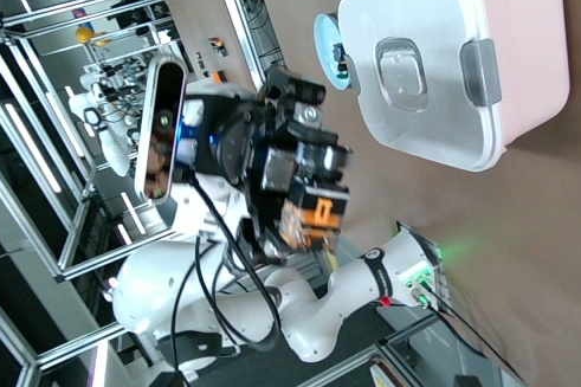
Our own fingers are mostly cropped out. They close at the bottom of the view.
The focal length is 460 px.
1. The gripper should point straight at the switch seen at <312, 207>. How far must it move in each in-plane direction? Tell me briefly.
About 1.6 cm left and 4.8 cm up.
2. Tell me how much farther the gripper must advance to line up with the switch seen at <312, 207>. Tell me briefly.
17.1 cm or so.
